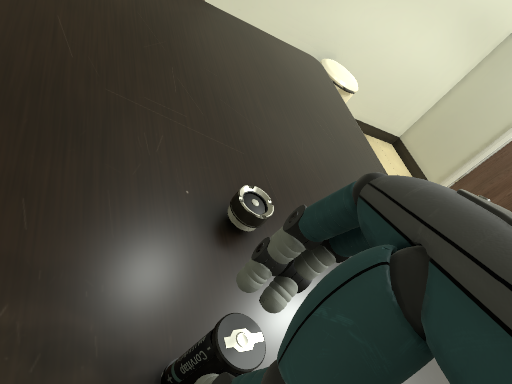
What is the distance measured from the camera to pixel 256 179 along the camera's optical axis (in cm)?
31.5

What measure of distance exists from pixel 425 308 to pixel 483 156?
2.636m

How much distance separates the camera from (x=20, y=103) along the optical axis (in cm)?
23.1

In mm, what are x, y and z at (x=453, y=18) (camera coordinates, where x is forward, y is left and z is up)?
(2142, -1101, 967)

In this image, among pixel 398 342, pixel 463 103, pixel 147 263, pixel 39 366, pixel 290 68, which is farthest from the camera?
pixel 463 103

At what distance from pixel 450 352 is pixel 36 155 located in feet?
0.726

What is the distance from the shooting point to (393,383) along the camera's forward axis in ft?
0.248

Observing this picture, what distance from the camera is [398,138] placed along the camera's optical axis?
2.850 m

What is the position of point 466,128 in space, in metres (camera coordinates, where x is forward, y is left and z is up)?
(2.450, -1.343, 0.405)

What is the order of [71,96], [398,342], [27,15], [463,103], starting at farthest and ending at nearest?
[463,103]
[27,15]
[71,96]
[398,342]

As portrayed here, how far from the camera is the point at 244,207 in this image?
24.6 centimetres

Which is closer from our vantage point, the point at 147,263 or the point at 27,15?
the point at 147,263

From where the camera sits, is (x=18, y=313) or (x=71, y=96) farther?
(x=71, y=96)

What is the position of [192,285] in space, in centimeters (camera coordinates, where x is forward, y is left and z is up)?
(21.6, 3.6, -5.3)

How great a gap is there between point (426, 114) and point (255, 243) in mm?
2778

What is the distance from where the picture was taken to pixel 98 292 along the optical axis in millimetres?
184

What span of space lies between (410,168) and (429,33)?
0.918 meters

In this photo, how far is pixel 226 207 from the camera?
0.896 ft

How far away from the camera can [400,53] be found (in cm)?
224.4

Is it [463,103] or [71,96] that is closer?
[71,96]

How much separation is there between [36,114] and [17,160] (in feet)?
0.133

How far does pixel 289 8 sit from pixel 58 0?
1.736 metres

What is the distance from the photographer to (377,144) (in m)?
2.726
